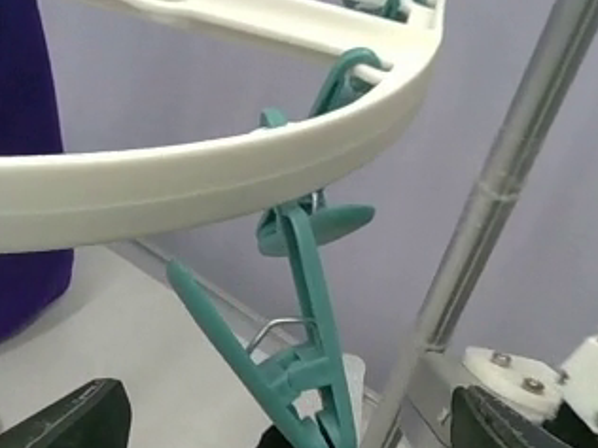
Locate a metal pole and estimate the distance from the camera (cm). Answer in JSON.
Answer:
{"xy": [544, 116], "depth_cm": 31.6}

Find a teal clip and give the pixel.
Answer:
(299, 348)

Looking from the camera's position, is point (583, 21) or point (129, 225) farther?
point (583, 21)

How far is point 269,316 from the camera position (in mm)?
780

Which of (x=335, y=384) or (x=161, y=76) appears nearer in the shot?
(x=335, y=384)

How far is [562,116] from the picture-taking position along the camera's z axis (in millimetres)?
550

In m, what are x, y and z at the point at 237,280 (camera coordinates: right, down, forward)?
(-0.064, 0.061, 0.784)

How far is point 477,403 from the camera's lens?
0.412ft

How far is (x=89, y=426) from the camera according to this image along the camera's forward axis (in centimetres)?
12.3

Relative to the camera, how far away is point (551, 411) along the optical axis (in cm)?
17.4

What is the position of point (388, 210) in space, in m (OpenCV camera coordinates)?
(0.079, -0.010, 0.655)

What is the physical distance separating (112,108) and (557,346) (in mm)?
494

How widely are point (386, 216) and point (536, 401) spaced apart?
1.596 ft

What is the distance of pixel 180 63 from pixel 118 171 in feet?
1.915

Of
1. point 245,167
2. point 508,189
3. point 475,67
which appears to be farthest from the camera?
point 475,67

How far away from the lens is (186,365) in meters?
0.680

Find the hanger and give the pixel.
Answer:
(87,174)

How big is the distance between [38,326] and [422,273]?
350mm

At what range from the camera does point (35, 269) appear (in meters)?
0.586

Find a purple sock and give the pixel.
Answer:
(2,137)

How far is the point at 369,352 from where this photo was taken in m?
0.734
